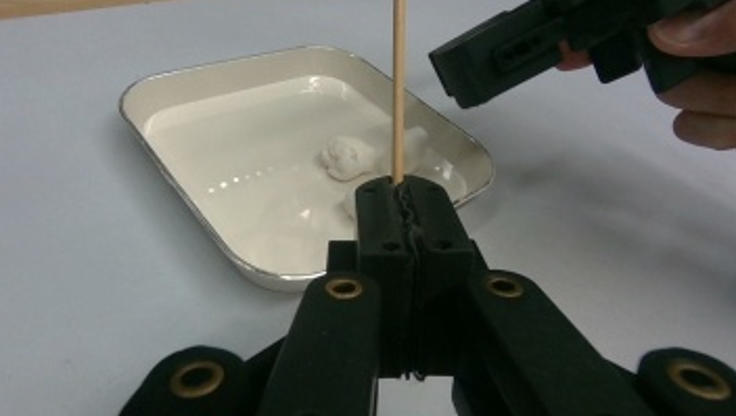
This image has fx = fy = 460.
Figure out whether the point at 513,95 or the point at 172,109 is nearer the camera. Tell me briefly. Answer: Should be the point at 172,109.
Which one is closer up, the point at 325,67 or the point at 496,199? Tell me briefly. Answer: Closer: the point at 496,199
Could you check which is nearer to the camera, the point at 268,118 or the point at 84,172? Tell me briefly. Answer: The point at 84,172, it seems.
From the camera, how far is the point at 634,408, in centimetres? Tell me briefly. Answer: I'd say 5 cm.
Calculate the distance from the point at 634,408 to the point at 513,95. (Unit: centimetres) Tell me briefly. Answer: My estimate is 32 cm.
